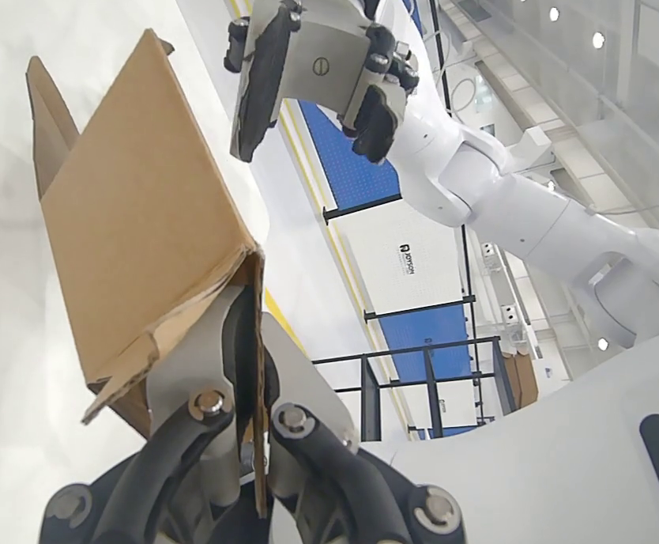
How far into the scene is the spot at (490, 298), counting from the camera? Give it in cm.
~470.9 cm
Along the viewing direction, how far away is the spot at (167, 417)? Give it in cm.
~8.1 cm
Not the pixel distance, the real one: how far is the spot at (156, 217) from the spot at (342, 50)? Give it in cm.
~14.0 cm
